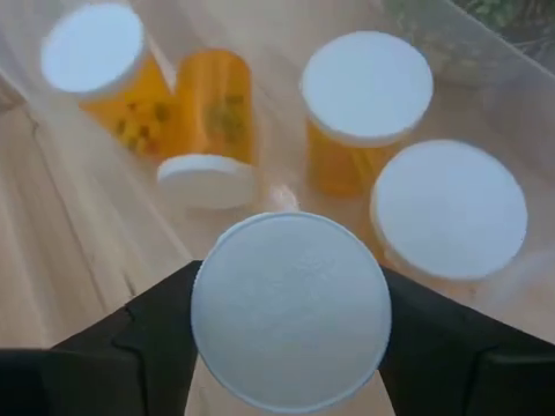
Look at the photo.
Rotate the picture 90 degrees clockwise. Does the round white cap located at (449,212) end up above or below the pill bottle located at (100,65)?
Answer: Below.
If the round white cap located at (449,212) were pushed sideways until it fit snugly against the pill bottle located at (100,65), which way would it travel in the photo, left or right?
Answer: Left.
